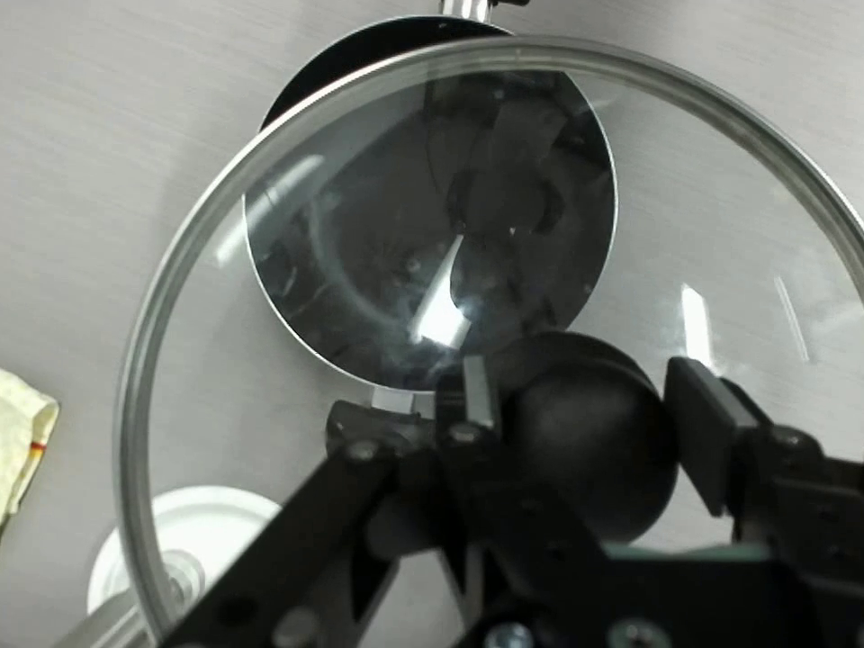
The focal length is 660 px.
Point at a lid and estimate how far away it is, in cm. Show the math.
Location: (518, 187)
Endpoints: (121, 384), (850, 208)
Size in pixels = √((850 − 121)² + (384 − 208)²) = 750 px
Real size ≈ 23.2 cm
Depth = focal length × real size ÷ size in pixels = 660 × 23.2 ÷ 750 = 20.4 cm
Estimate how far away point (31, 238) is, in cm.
58.0
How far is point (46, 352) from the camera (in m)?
0.590
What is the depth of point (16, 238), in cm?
58.2
